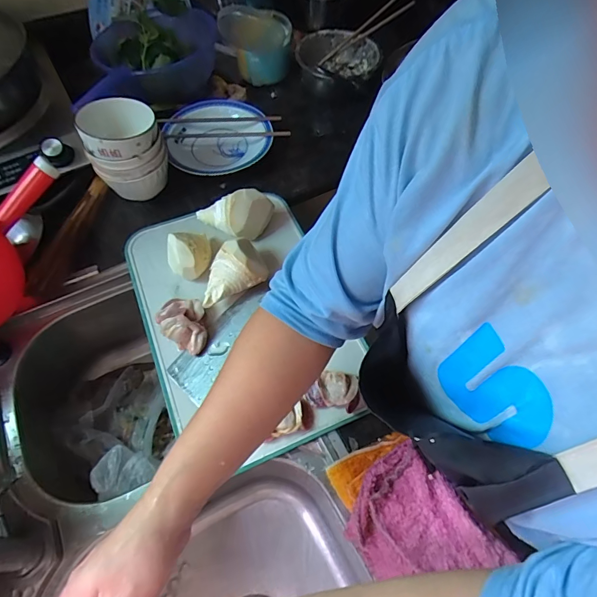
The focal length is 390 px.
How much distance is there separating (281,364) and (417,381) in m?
0.11

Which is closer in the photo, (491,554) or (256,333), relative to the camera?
(256,333)

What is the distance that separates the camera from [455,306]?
24.6cm

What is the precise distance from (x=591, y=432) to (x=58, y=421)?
0.64m

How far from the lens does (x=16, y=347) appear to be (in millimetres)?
563

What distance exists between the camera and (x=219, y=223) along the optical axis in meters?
0.61

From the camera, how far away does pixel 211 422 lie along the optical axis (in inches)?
12.40

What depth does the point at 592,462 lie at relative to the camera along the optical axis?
7.75 inches

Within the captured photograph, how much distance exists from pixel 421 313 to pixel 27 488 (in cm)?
50.4

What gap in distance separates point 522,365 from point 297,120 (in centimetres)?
67.0

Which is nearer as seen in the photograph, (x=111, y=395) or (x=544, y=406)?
(x=544, y=406)

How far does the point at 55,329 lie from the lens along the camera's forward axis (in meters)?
0.58

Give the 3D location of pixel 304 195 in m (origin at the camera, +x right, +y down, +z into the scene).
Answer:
(0.011, -0.186, 0.709)

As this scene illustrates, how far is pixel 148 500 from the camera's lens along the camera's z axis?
0.29 metres

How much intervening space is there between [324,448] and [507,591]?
25.1cm

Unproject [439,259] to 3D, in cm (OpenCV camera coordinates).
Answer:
(8.8, -2.4, 24.3)

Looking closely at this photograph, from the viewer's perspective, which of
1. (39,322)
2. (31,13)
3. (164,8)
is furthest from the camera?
(31,13)

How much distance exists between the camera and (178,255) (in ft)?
1.81

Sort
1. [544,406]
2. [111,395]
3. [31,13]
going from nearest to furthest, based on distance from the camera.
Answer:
[544,406], [111,395], [31,13]

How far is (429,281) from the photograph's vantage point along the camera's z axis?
0.25m

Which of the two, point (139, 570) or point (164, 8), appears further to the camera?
point (164, 8)

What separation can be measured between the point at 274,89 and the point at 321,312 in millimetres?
688

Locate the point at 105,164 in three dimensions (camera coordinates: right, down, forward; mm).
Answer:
(-289, -200, 584)
